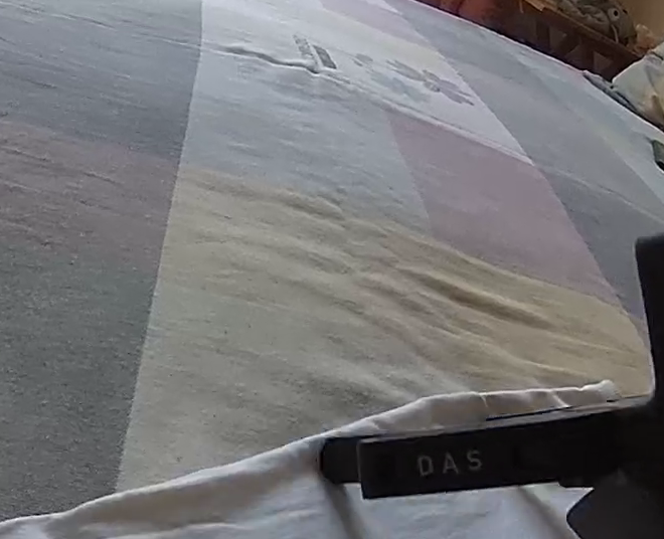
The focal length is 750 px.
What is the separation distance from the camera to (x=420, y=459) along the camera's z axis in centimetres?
25.4

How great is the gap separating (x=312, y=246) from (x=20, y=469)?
0.232m

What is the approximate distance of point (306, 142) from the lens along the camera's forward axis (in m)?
0.544

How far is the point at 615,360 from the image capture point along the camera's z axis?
47.8cm

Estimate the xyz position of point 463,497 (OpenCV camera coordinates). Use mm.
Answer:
(60, 96, 315)

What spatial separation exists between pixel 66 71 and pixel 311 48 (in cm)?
31.9

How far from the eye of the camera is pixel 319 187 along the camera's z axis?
0.493 metres

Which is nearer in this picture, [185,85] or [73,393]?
[73,393]

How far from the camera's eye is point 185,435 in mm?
276

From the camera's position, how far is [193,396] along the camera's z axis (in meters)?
0.296

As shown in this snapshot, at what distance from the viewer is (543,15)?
69.05 inches

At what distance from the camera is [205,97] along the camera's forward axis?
0.550 meters

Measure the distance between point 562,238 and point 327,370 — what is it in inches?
13.47

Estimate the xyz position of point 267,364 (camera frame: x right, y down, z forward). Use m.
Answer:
(-0.029, 0.042, 0.330)

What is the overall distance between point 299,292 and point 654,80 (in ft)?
4.514

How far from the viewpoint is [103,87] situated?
19.95 inches

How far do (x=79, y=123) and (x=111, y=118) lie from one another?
0.087 ft

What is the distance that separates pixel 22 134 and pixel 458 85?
62.0 cm

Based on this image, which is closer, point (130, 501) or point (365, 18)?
point (130, 501)

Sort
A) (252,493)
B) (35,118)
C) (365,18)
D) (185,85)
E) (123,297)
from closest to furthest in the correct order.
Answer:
(252,493) → (123,297) → (35,118) → (185,85) → (365,18)

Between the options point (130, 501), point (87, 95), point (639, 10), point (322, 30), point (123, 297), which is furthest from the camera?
point (639, 10)

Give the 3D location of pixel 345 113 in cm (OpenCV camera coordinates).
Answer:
(1.5, -13.3, 63.6)

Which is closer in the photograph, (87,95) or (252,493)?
(252,493)
